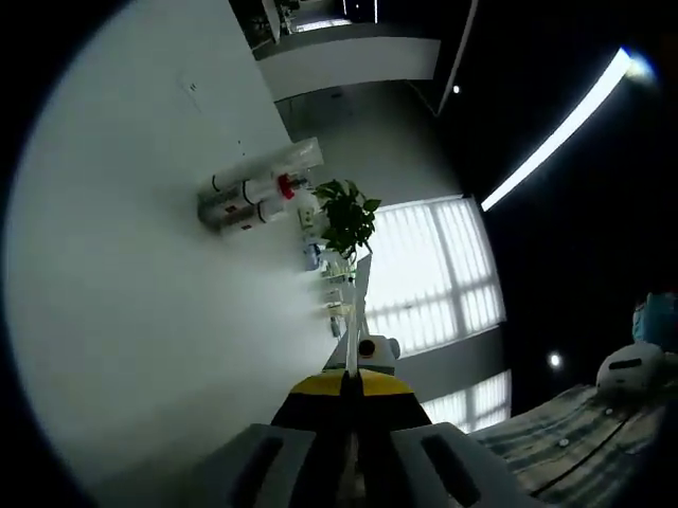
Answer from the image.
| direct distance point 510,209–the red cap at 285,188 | 2788mm. |
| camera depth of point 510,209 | 2118mm. |
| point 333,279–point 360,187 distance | 1594mm. |
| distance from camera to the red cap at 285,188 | 300mm. |
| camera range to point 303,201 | 1110mm. |
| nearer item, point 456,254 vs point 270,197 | Point 270,197. |
